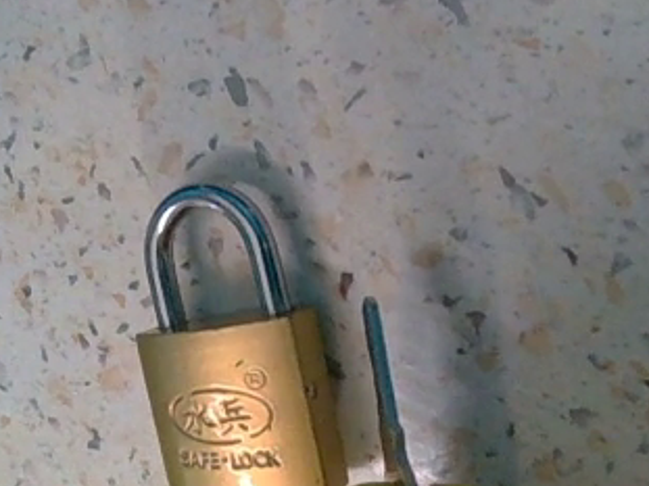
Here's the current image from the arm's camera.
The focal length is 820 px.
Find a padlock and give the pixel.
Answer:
(238,424)
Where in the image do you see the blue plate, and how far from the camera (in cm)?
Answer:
Not in frame
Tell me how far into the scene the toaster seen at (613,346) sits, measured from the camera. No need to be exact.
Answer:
Toaster not found
